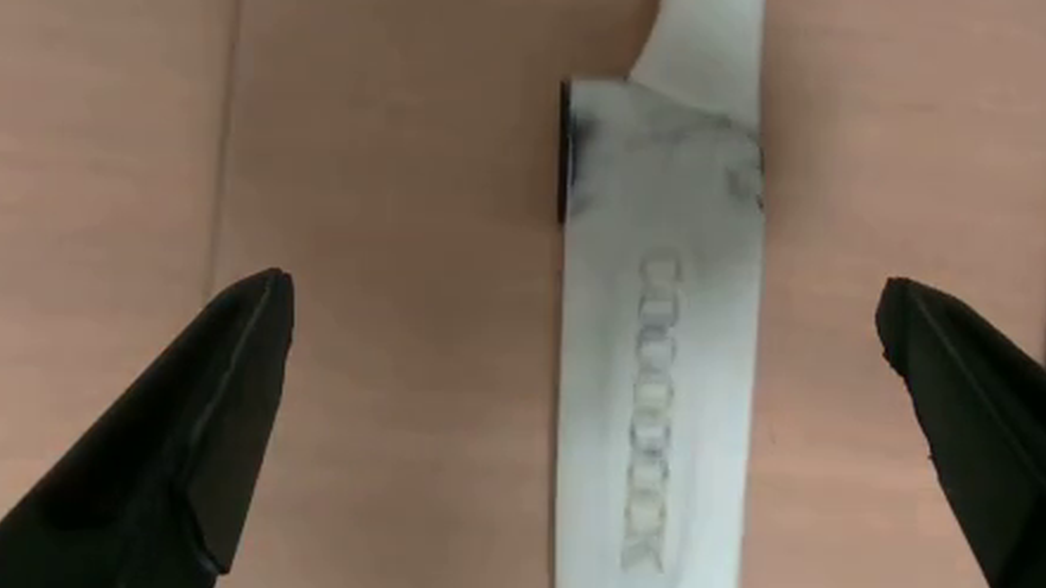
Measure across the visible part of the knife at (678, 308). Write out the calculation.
Physical size ≈ 4.7 cm
Endpoints: (563, 303), (757, 312)
Size in pixels = √((757 − 563)² + (312 − 303)²) = 194 px
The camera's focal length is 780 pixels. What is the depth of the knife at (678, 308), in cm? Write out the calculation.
Distance from the camera = focal length × physical size / size in pixels = 780 × 4.7 / 194 = 18.9 cm
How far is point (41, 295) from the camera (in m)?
0.185
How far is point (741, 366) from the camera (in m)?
0.187
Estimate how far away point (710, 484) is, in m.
0.189
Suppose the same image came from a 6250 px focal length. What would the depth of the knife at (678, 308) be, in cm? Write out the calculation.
Distance from the camera = focal length × physical size / size in pixels = 6250 × 4.7 / 194 = 151.4 cm
